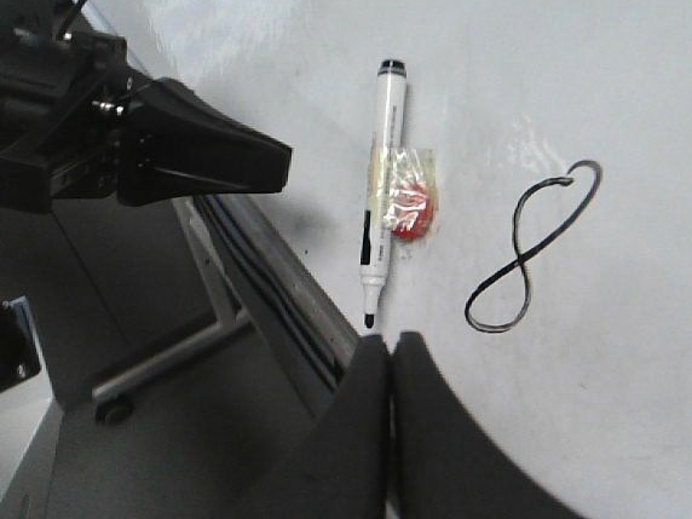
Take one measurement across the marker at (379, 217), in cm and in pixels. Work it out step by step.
Actual span ≈ 14.5 cm
Endpoints: (369, 327), (394, 59)
Span in the image = √((394 - 369)² + (327 - 59)²) = 269 px
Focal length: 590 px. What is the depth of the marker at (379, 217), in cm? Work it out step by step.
Depth = focal length × actual span / span in the image = 590 × 14.5 / 269 = 31.8 cm
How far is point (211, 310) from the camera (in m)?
1.367
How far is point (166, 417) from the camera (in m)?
1.290
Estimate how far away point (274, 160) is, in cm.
28.4
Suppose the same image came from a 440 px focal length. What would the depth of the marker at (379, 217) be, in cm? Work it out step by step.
Depth = focal length × actual span / span in the image = 440 × 14.5 / 269 = 23.7 cm
